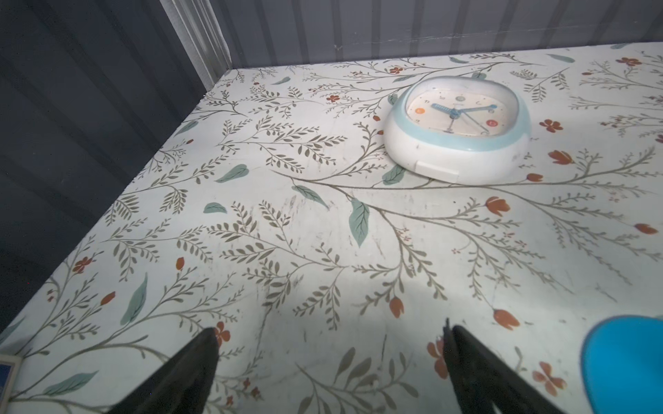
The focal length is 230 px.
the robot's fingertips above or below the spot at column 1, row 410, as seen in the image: Above.
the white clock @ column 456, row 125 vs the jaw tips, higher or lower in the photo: Higher.
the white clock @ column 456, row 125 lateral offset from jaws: Right 9.8 cm.
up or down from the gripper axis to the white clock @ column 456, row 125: Up.
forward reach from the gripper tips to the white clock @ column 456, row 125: 12.3 cm.
